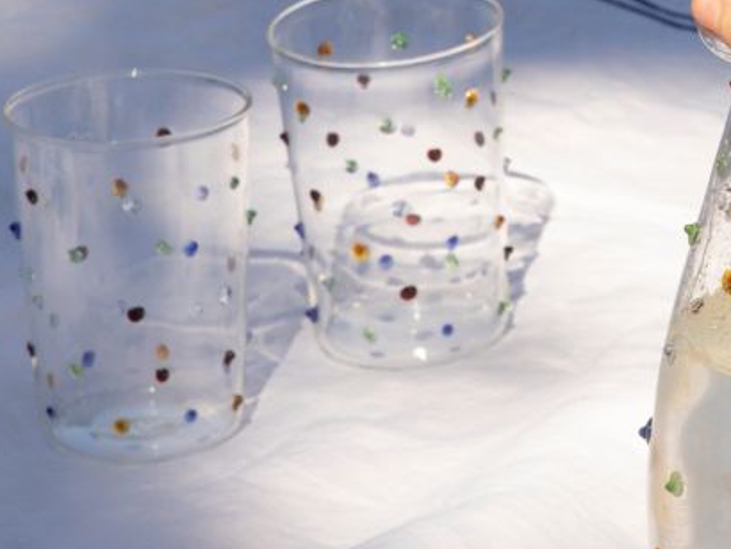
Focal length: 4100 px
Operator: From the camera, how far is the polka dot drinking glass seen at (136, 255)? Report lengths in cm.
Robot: 119.2 centimetres.
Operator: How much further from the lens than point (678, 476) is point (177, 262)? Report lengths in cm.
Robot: 23.0 centimetres.
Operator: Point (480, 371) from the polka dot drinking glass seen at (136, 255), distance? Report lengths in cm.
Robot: 13.0 centimetres.
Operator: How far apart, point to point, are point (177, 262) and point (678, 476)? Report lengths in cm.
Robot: 27.8 centimetres.
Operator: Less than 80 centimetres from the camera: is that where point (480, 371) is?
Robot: No.
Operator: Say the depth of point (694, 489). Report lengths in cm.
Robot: 96.3 centimetres.
